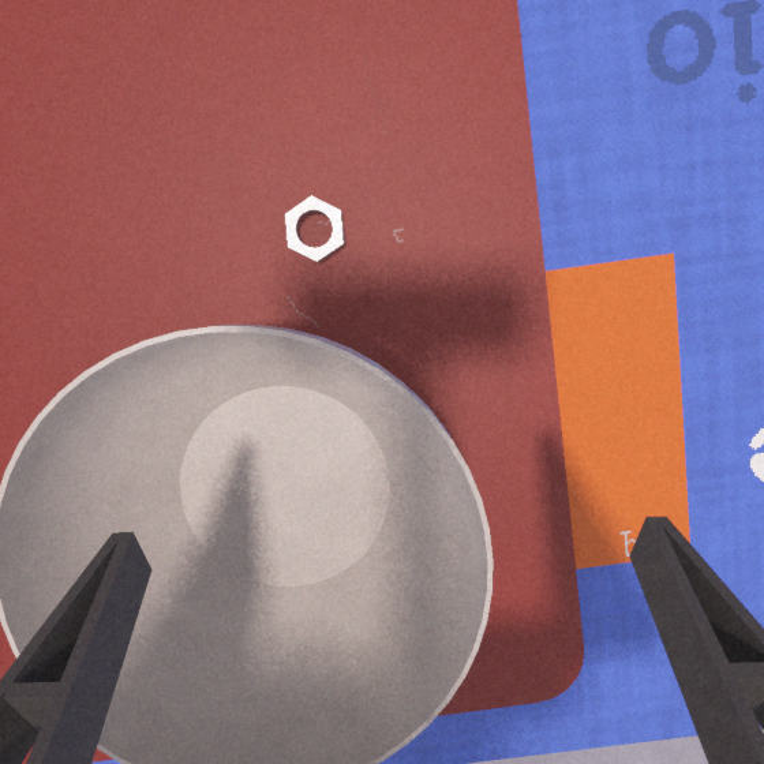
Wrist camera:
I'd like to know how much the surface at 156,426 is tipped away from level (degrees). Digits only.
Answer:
58
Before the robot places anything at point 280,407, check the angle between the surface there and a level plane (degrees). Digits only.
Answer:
0
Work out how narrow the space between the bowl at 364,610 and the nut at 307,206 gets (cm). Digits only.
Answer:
2.8
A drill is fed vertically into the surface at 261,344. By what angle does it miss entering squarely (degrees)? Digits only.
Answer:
68
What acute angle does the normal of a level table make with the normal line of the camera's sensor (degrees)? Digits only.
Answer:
9
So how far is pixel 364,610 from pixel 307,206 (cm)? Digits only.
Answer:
12.3
